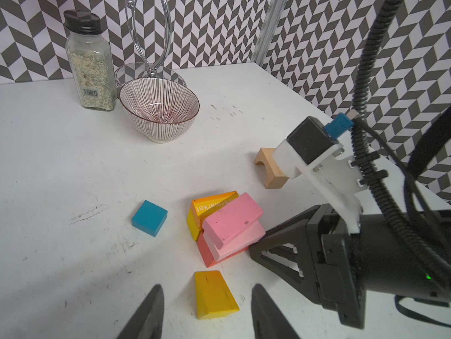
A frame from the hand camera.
- How far is the pink slab seen at (233, 219) laterally from where the fingertips are, in centimetres? Use a full sentence.
- Measured sideways from the fingers, the position of the pink slab seen at (233, 219) is 3.0 cm right.
- How far is the plain wood arch seen at (271, 173) laterally from where the fingertips are, in centimetres? Use a full sentence.
- Measured sideways from the fingers, the position of the plain wood arch seen at (271, 173) is 10.6 cm right.
- How far is the yellow wedge seen at (214, 293) laterally from where the fingertips are, in centimetres? Use a full sentence.
- Measured sideways from the fingers, the position of the yellow wedge seen at (214, 293) is 0.9 cm right.
- How far must the jaws travel forward to reach the level of the pink slab seen at (233, 219), in centimetres? Use a full sentence.
- The axial distance from the jaws to the pink slab seen at (233, 219) is 9.2 cm.
- How far ahead of your fingertips is the yellow wedge seen at (214, 293), counting only the way the gripper faces, in centimetres? Use a full sentence.
- Along the tool axis, the yellow wedge seen at (214, 293) sits beyond the tool tip by 5.2 cm.
